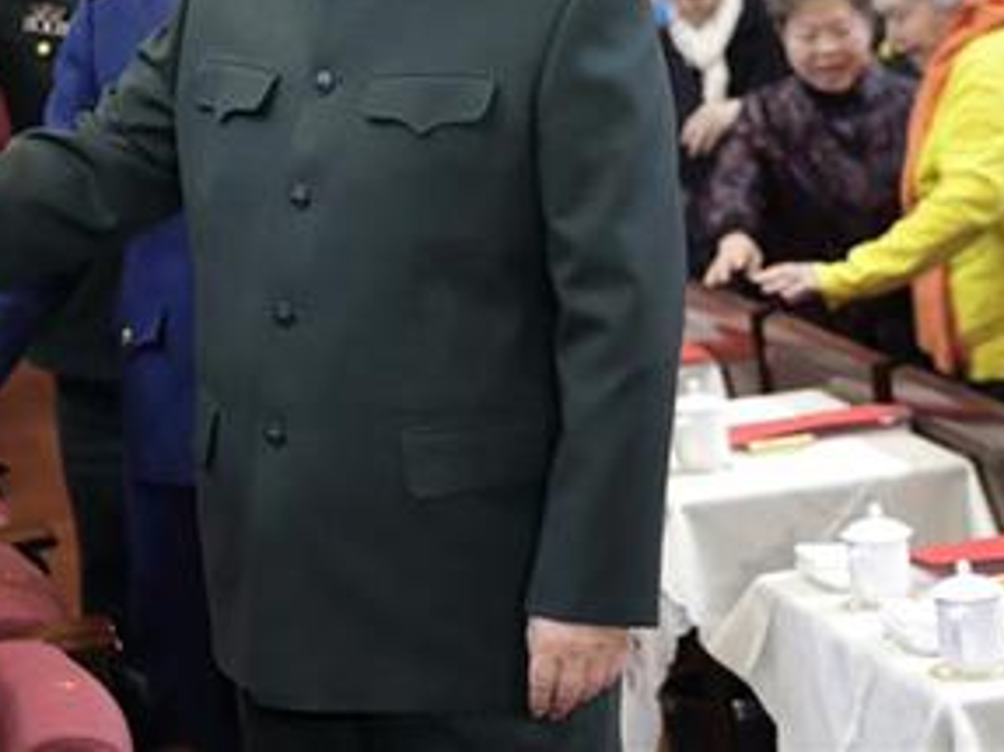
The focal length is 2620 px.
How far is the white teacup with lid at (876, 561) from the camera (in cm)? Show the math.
Opposite edges: (876, 502), (876, 606)
Actual size ~ 12.8 cm
Size in the image = 606 - 502 = 104 px
Depth = focal length * actual size / size in the image = 2620 * 12.8 / 104 = 322.5 cm
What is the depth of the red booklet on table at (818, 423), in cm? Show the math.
Opposite edges: (728, 438), (906, 410)
Actual size ~ 28.0 cm
Size in the image = sqrt((906 - 728)**2 + (438 - 410)**2) = 180 px
Depth = focal length * actual size / size in the image = 2620 * 28.0 / 180 = 407.6 cm
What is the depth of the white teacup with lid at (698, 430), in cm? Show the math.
Opposite edges: (697, 388), (697, 472)
Actual size ~ 12.5 cm
Size in the image = 472 - 388 = 84 px
Depth = focal length * actual size / size in the image = 2620 * 12.5 / 84 = 389.9 cm
